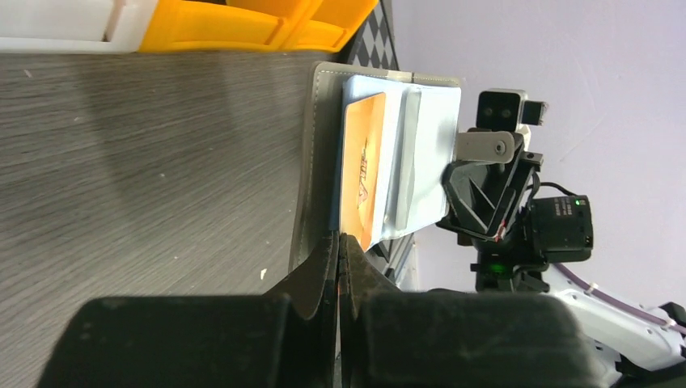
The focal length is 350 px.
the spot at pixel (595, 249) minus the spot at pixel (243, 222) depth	16.7 in
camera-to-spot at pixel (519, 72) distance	25.3 in
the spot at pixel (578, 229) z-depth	13.5 in
